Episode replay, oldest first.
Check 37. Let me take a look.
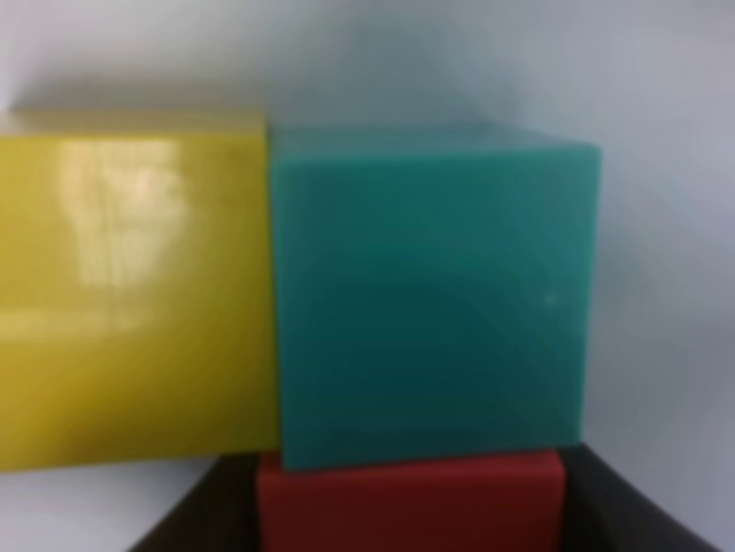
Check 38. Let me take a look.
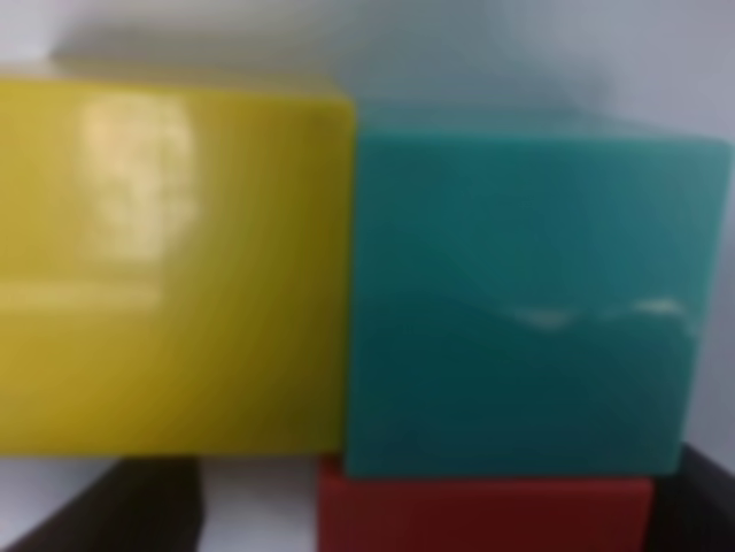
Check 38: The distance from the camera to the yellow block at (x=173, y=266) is 3.2 inches.
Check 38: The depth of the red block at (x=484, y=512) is 3.6 inches.
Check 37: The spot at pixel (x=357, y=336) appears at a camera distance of 3.5 inches.
